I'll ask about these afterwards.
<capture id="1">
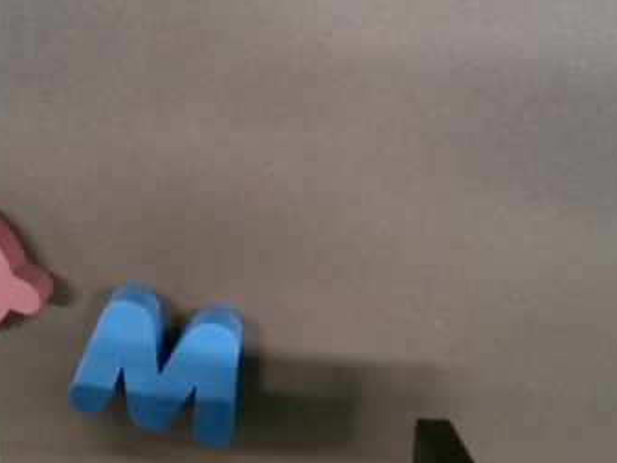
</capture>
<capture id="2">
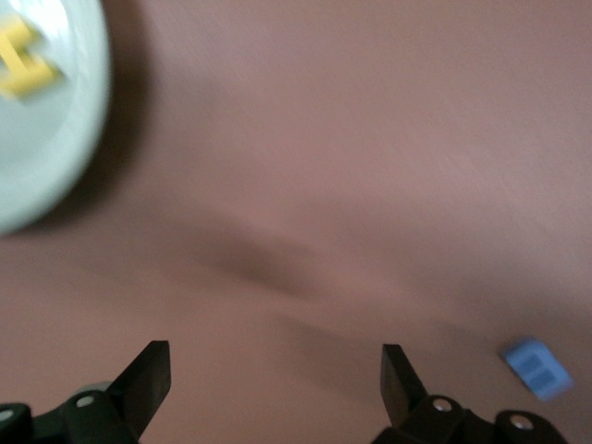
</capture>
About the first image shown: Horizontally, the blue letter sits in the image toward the left.
